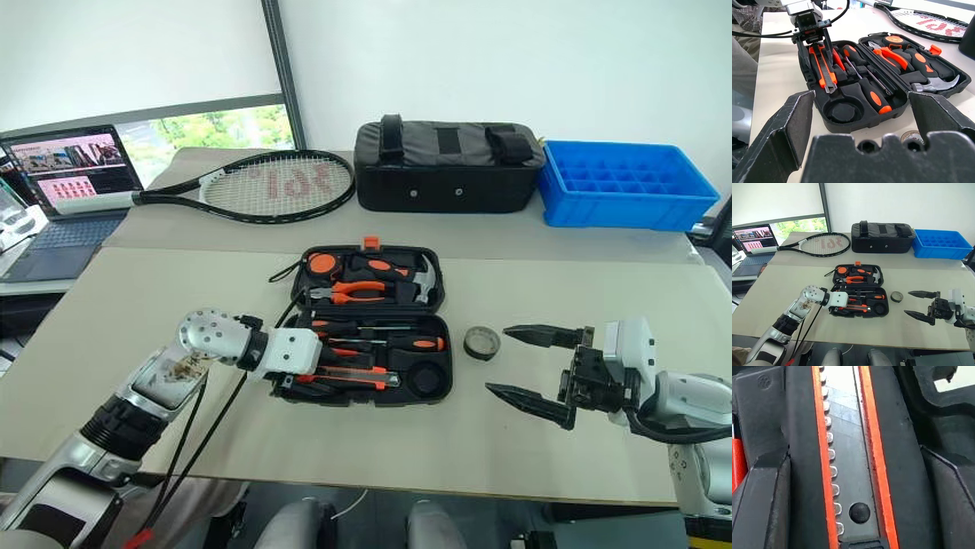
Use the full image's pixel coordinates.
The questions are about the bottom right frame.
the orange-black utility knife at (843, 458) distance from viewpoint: 8.8 cm
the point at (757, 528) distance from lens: 6.3 cm
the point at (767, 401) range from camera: 11.3 cm
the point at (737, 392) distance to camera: 11.4 cm
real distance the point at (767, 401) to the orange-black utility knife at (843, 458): 4.0 cm
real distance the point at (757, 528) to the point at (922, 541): 3.6 cm
